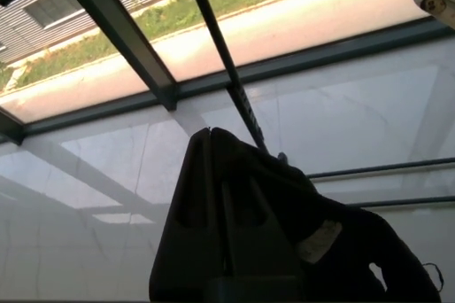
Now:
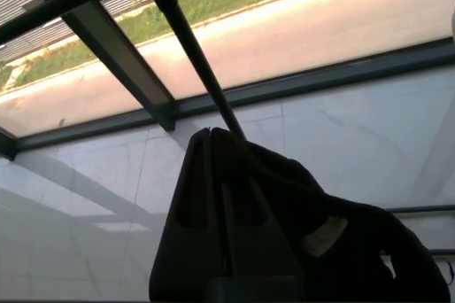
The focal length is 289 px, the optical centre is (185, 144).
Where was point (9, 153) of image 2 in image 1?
[17, 138]
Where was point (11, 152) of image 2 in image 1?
[18, 137]
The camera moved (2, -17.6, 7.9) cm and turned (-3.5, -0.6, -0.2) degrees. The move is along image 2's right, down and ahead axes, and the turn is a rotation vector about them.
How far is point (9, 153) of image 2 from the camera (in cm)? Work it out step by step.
Same point in image 1: (17, 138)
Lens distortion: small
Corrected for the turn = (17, 138) rotated by (3.5, 0.6, 0.2) degrees = (21, 120)
Shift in y = 120 - 153 = -33 px
Pixels from centre = 120 - 144 = -24 px
Depth = (focal length × move down - pixels from centre × move ahead) / shift = (289 × (-17.6) - (-24) × 7.9) / (-33) = (-5086.4 - (-189.6)) / (-33) = -4896.8 / (-33) = 148.4 cm
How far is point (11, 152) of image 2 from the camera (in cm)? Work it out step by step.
Same point in image 1: (18, 137)
Lens distortion: small
Corrected for the turn = (18, 137) rotated by (3.5, 0.6, 0.2) degrees = (22, 119)
Shift in y = 119 - 152 = -33 px
Pixels from centre = 119 - 144 = -25 px
Depth = (focal length × move down - pixels from centre × move ahead) / shift = (289 × (-17.6) - (-25) × 7.9) / (-33) = (-5086.4 - (-197.5)) / (-33) = -4888.9 / (-33) = 148.1 cm
